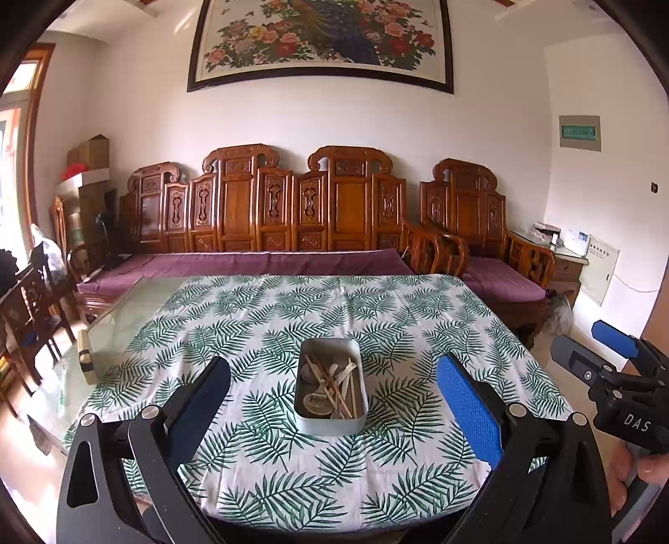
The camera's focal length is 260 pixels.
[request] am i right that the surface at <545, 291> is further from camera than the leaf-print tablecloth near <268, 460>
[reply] Yep
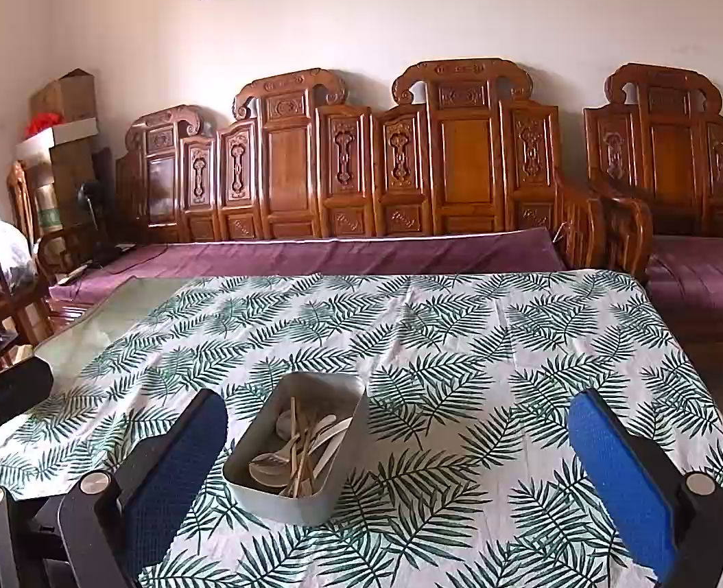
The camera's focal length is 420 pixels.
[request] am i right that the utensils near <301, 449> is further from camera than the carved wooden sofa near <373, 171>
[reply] Nope
